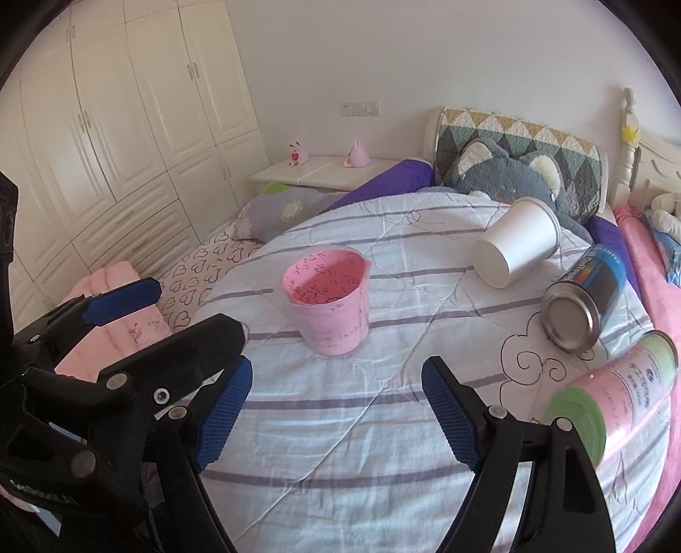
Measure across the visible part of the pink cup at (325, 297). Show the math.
True span ≈ 8.2 cm
Edges: (323, 354), (327, 249)
Span in the image = sqrt((327 - 323)^2 + (354 - 249)^2) = 105 px
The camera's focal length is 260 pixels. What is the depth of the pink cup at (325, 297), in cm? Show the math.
Distance from the camera = focal length * true span / span in the image = 260 * 8.2 / 105 = 20.3 cm
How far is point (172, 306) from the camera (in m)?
1.012
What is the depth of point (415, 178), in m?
0.829
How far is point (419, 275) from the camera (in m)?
0.257
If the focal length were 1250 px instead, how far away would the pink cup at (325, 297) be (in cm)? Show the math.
Distance from the camera = focal length * true span / span in the image = 1250 * 8.2 / 105 = 97.6 cm
